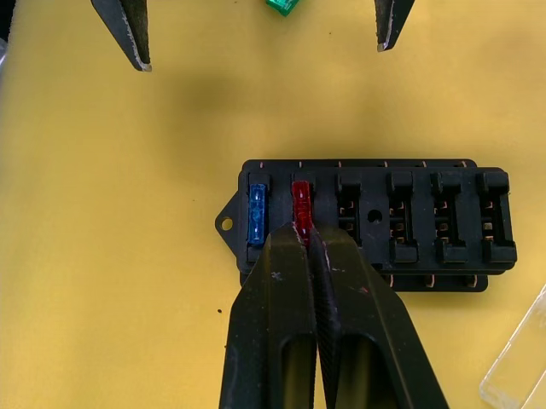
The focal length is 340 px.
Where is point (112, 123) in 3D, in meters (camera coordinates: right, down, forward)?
(-0.074, -0.036, 0.148)

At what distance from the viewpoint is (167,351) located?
130 millimetres

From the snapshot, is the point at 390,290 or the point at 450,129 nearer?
the point at 390,290

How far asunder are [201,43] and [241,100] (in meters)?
0.034

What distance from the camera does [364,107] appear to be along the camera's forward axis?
14.5 cm

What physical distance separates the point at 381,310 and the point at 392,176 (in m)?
0.057

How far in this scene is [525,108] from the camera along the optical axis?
0.469 feet

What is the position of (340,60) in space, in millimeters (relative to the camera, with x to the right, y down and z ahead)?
(29, -65, 150)

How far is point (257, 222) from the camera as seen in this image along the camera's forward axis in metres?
0.109

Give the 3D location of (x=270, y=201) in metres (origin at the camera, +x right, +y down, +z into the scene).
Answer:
(-0.002, -0.001, 0.117)

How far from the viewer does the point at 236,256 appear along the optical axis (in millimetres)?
129

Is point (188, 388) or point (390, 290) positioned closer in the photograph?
point (390, 290)

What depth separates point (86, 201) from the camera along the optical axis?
5.60 inches

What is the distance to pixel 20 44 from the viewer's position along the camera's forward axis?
15.9 centimetres

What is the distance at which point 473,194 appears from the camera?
0.108 m

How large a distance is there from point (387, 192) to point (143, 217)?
97 mm

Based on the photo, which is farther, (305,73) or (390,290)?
(305,73)

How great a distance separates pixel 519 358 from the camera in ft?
0.408

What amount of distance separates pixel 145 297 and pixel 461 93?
0.524ft

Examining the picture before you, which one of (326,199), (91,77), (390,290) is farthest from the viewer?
(91,77)

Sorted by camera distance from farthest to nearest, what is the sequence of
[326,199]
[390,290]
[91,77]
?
[91,77]
[326,199]
[390,290]

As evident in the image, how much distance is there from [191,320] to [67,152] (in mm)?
92
